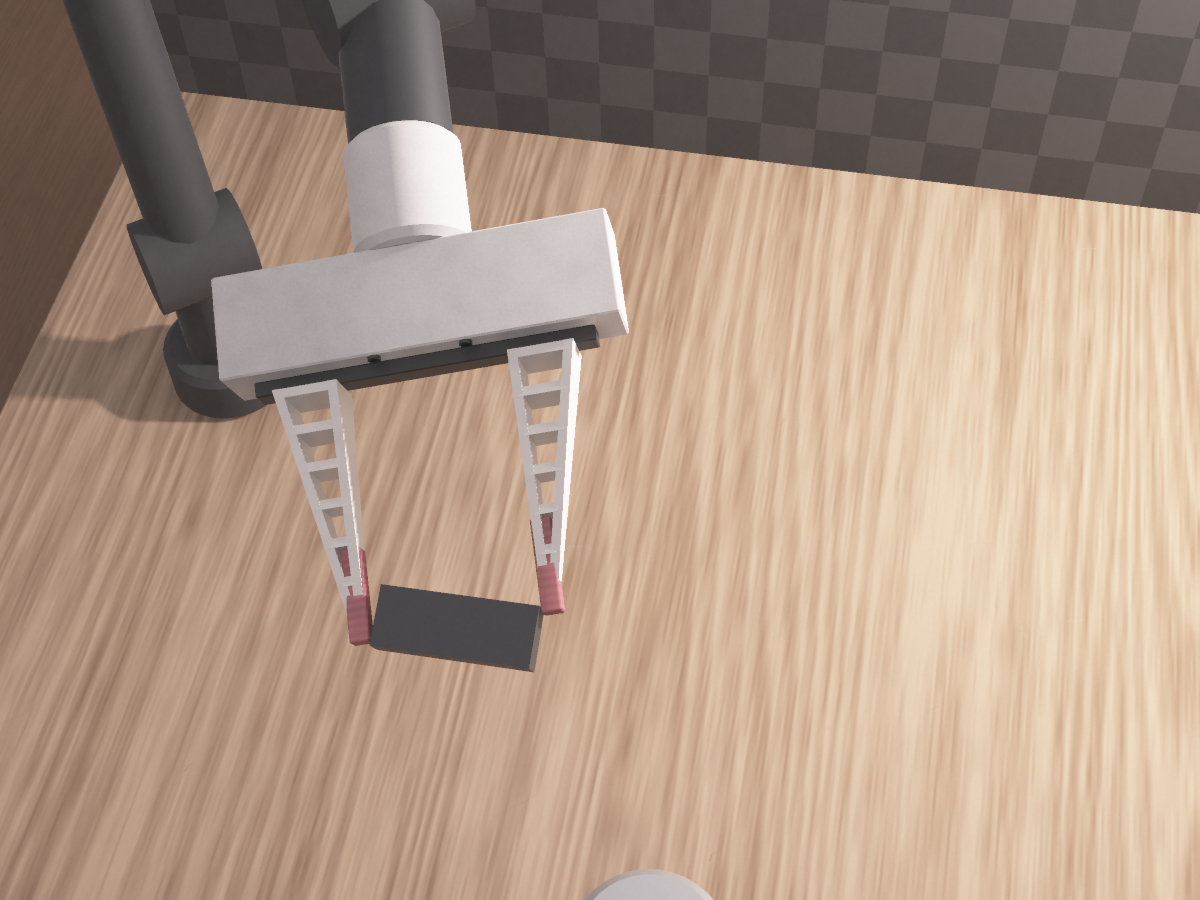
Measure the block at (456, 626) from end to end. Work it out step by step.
Actual size ≈ 5.9 cm
Edges: (375, 615), (539, 639)
Size in pixels = √((539 - 375)² + (639 - 615)²) = 166 px
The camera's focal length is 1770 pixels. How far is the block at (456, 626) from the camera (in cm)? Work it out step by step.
Depth = focal length · actual size / size in pixels = 1770 · 5.9 / 166 = 62.9 cm
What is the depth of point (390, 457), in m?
1.002
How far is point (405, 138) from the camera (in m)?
0.649
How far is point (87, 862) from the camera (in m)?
0.864
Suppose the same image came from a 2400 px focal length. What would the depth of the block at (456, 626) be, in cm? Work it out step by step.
Depth = focal length · actual size / size in pixels = 2400 · 5.9 / 166 = 85.3 cm
